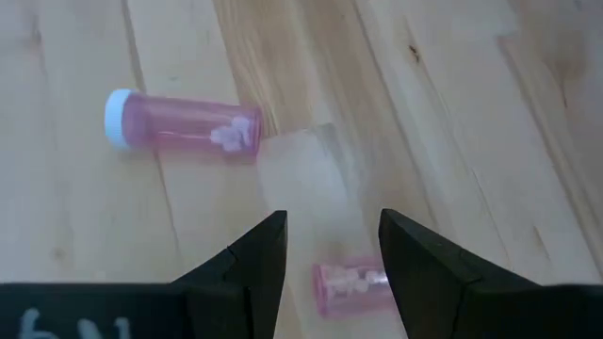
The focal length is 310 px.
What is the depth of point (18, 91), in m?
0.147
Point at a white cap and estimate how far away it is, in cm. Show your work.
Pixel: (116, 102)
Opposite edges: (116, 146), (118, 89)
Size in pixels = √((118 − 116)² + (146 − 89)²) = 57 px
Actual size ≈ 2.4 cm
Depth = focal length × actual size ÷ size in pixels = 310 × 2.4 ÷ 57 = 13.1 cm
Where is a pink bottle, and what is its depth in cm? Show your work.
Pixel: (149, 121)
Opposite edges: (105, 117), (260, 128)
Size in pixels = √((260 − 105)² + (128 − 117)²) = 155 px
Actual size ≈ 6.6 cm
Depth = focal length × actual size ÷ size in pixels = 310 × 6.6 ÷ 155 = 13.2 cm
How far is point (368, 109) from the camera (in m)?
0.162
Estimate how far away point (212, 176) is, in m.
0.147
